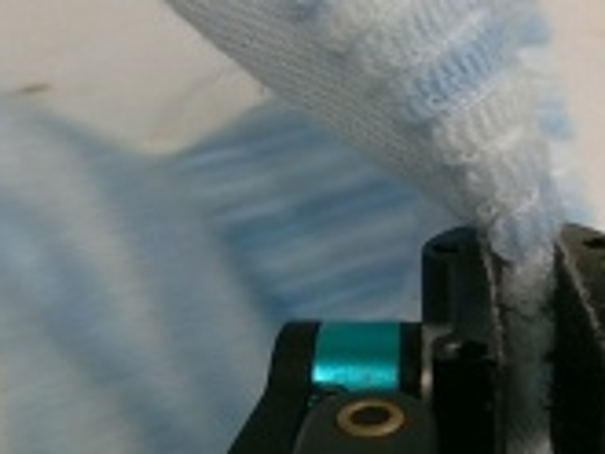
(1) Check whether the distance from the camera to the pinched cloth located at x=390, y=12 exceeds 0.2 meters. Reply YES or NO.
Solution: NO
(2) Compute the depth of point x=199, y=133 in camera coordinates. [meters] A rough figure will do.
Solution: about 0.21 meters
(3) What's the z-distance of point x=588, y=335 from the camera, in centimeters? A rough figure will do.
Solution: about 8 centimeters
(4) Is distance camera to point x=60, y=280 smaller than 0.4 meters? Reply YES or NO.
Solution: YES
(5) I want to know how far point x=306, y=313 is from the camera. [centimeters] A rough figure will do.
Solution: about 18 centimeters
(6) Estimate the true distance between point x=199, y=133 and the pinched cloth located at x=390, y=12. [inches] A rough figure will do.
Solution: about 5 inches
